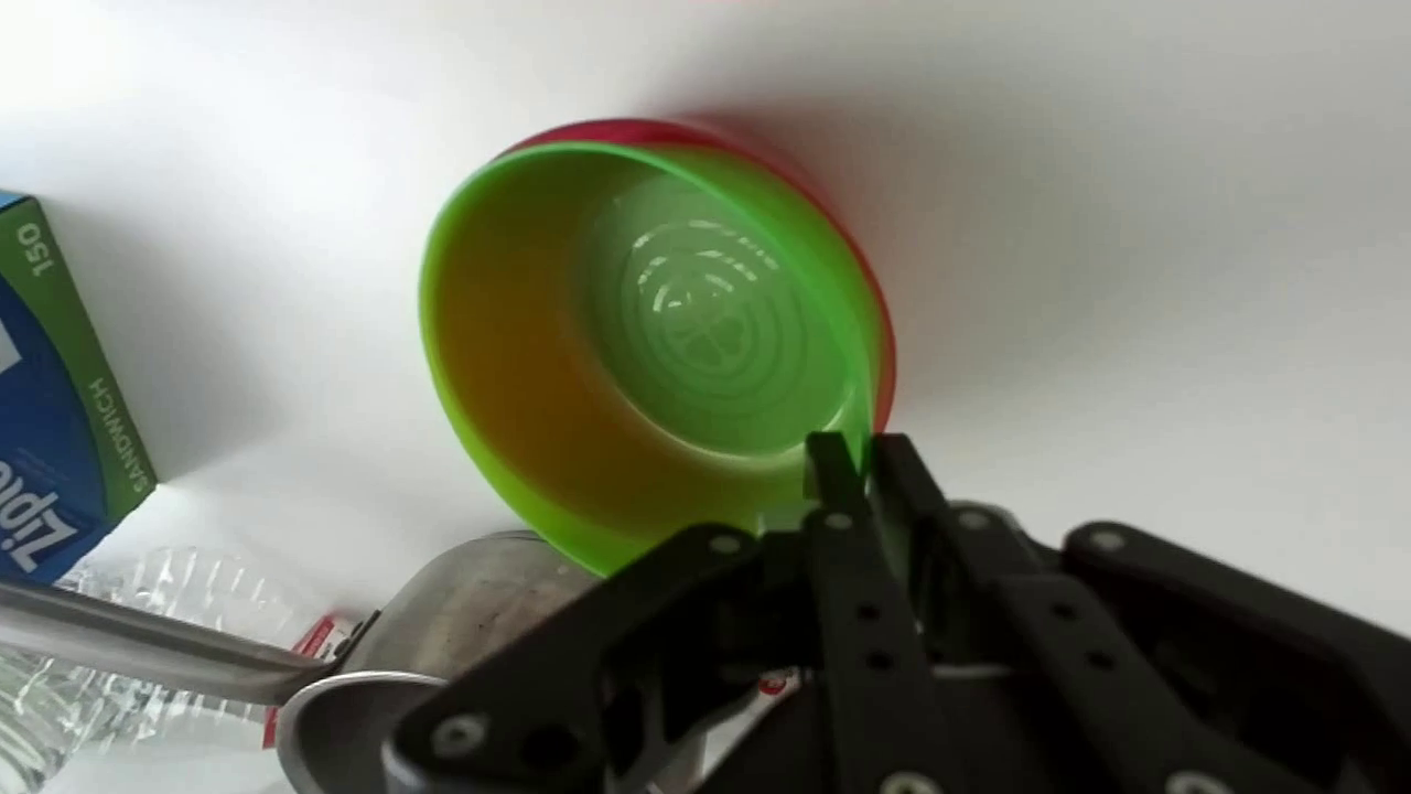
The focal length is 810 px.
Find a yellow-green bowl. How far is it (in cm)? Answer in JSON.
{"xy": [650, 352], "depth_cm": 24.1}
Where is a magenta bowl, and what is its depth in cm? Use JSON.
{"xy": [668, 132], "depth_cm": 17.6}
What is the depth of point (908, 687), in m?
0.085
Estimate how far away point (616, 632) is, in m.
0.101
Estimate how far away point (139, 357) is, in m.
0.306
